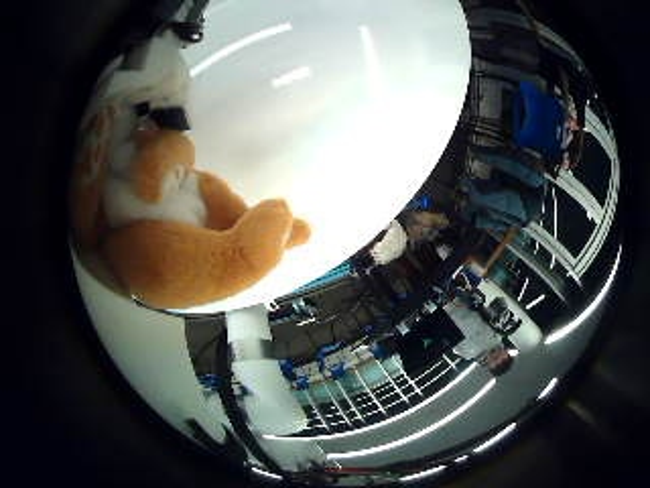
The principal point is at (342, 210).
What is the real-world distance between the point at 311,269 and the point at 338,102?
10.14 inches

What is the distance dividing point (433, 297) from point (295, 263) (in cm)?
88.5

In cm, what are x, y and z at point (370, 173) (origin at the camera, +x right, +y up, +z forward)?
(3.9, 4.8, 21.0)

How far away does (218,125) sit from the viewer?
102mm

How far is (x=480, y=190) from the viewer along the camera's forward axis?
85.2 cm

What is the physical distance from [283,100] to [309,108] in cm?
2.8

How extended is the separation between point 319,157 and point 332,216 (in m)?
0.087

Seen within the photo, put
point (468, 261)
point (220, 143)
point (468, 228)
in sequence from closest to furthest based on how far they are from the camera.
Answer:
1. point (220, 143)
2. point (468, 261)
3. point (468, 228)

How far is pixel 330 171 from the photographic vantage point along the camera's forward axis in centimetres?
18.1

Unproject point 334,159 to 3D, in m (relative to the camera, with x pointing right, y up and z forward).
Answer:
(-0.010, 0.057, 0.176)

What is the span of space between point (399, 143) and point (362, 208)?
113 mm

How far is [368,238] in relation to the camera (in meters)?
0.285

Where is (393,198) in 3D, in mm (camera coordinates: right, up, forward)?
(88, 17, 256)

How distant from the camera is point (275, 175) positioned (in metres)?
0.155

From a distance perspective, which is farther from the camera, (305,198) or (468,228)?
(468,228)

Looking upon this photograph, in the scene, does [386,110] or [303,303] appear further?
[303,303]

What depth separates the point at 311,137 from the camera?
152 millimetres

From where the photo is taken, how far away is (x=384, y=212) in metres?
0.266

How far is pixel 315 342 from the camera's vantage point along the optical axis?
8.095 ft

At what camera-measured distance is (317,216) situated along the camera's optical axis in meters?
0.207

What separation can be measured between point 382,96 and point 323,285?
468mm

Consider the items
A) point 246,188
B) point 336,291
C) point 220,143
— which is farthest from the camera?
point 336,291

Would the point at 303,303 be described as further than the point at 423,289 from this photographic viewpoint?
No
